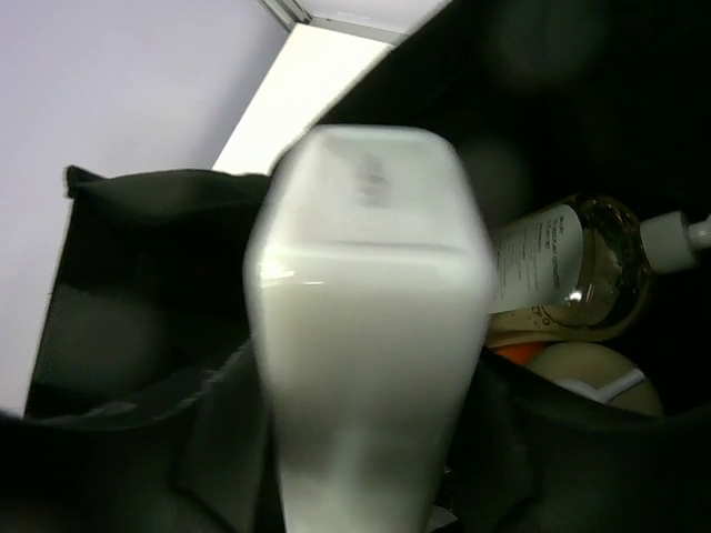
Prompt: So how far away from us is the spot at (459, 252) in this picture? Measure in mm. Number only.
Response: 77

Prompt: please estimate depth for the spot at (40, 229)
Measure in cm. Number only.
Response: 55.0

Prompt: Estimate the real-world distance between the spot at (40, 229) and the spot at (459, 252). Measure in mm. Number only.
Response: 639

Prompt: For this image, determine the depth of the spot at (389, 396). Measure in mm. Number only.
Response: 91

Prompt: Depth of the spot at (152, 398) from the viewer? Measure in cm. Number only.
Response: 8.1

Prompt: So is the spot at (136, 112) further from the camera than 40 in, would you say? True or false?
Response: false

